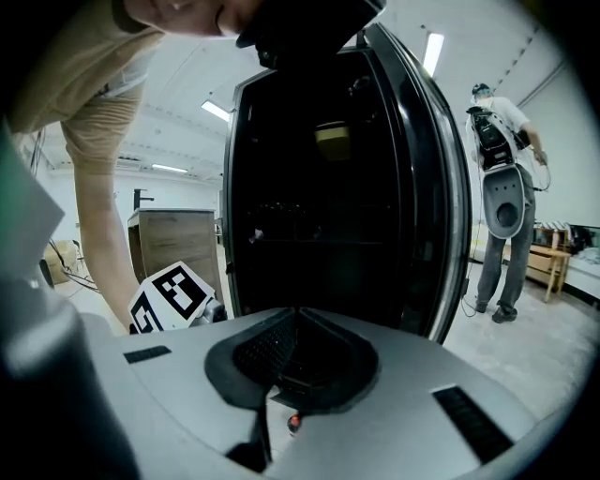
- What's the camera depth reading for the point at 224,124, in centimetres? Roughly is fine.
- 244 cm
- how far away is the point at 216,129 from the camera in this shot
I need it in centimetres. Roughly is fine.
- 257 cm
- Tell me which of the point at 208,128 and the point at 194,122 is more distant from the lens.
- the point at 208,128
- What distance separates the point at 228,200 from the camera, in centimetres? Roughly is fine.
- 43 cm
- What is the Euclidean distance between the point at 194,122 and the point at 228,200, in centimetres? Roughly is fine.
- 358 cm
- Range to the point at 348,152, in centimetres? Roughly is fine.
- 44 cm
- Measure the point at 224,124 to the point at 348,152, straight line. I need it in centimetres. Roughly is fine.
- 353 cm
